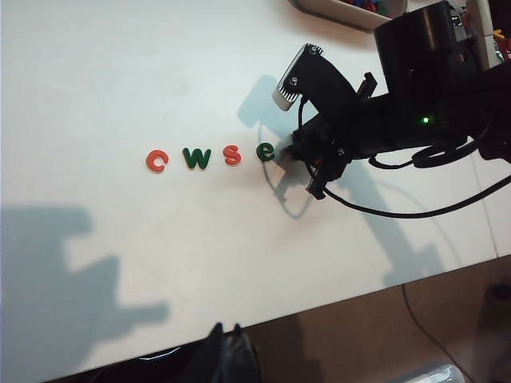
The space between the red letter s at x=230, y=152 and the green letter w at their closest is 0.015 metres.
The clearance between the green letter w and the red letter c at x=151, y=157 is 0.017 metres.
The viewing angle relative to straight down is 24 deg.
